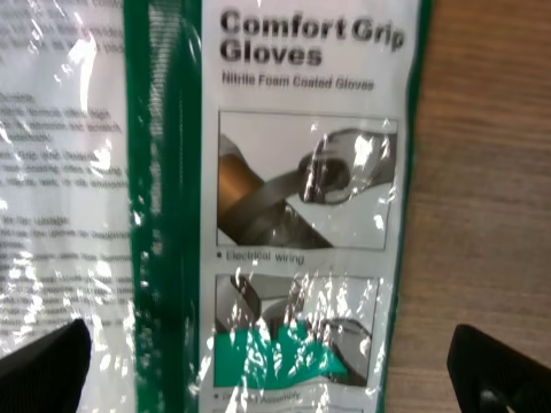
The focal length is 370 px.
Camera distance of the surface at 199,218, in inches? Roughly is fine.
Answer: 5 in
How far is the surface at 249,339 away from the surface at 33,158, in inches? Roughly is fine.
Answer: 4 in
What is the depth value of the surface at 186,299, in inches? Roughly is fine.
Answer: 5 in
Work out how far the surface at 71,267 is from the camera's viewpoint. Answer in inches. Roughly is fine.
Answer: 5 in
